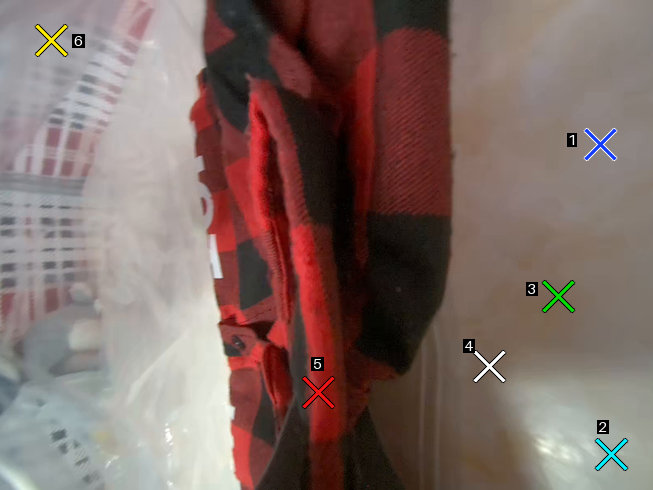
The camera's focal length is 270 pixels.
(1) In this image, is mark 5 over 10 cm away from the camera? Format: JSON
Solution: {"estimate": false}
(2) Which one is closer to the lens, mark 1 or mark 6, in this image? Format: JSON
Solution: {"estimate": "mark 1"}
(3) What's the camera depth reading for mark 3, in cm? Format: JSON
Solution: {"estimate_cm": 10.9}
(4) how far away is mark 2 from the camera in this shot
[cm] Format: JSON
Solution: {"estimate_cm": 10.1}
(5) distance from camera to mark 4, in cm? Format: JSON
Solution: {"estimate_cm": 12.4}
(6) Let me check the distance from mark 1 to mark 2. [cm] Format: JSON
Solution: {"estimate_cm": 10.5}
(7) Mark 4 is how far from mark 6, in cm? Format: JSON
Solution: {"estimate_cm": 71.8}
